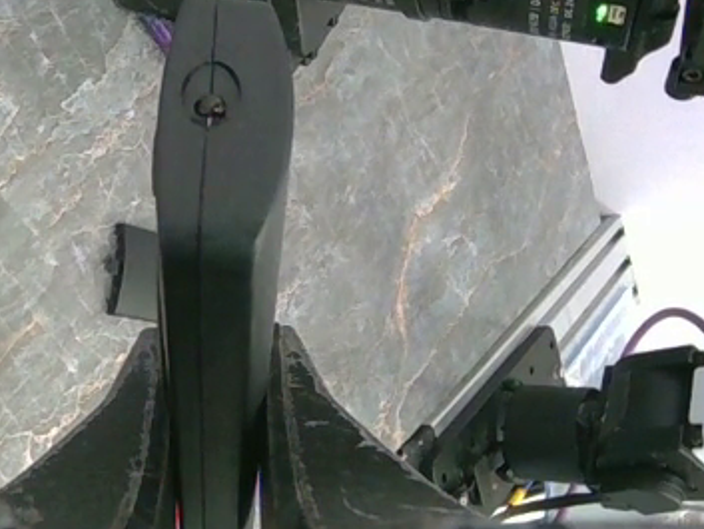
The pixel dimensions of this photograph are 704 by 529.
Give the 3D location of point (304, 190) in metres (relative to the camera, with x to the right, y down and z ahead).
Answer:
(-0.027, -0.039, 0.456)

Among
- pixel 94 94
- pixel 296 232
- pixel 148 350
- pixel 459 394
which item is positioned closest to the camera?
pixel 148 350

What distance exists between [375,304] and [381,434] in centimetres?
7.4

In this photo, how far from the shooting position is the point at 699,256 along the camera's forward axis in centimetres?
81.9

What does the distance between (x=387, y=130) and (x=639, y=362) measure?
0.665 feet

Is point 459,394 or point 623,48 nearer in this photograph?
point 623,48

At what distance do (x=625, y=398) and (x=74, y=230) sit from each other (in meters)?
0.35

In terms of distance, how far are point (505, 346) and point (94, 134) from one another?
0.38 metres

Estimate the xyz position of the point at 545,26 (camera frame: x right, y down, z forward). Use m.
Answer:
(0.058, -0.073, 0.273)

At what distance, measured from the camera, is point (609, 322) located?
802 mm

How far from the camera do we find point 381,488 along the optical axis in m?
0.08

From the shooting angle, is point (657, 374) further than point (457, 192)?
No

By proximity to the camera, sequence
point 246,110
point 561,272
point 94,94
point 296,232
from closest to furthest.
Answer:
1. point 246,110
2. point 94,94
3. point 296,232
4. point 561,272

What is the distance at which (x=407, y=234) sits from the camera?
0.54 m

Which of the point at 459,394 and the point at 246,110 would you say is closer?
the point at 246,110

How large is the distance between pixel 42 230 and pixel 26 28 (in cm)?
7.9

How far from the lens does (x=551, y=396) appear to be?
584 millimetres

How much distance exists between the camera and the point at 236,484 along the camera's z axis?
0.370 feet

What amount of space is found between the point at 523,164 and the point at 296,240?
0.934 ft

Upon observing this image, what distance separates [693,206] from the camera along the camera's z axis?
799mm

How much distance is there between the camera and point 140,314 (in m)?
0.36

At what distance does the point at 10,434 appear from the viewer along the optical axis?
307 millimetres

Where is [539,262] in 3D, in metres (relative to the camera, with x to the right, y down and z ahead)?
(0.141, -0.002, 0.692)
